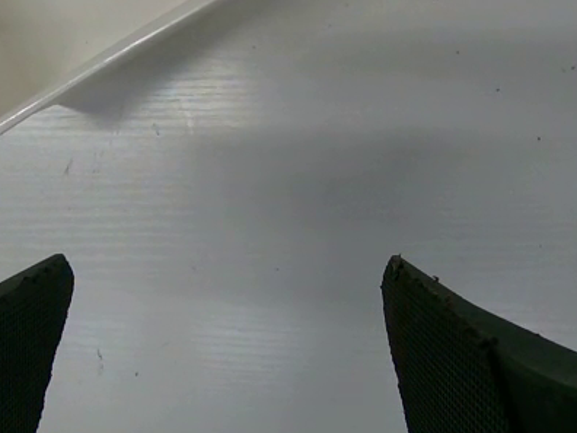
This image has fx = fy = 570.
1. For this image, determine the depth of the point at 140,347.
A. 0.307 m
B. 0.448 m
A.
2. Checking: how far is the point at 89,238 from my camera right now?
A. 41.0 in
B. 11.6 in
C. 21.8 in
B.
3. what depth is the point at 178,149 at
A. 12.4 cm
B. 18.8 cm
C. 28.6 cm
C.
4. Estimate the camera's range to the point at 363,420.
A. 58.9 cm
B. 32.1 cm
B.
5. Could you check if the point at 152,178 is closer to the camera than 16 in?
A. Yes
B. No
A.
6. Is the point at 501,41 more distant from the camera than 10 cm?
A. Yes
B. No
A.
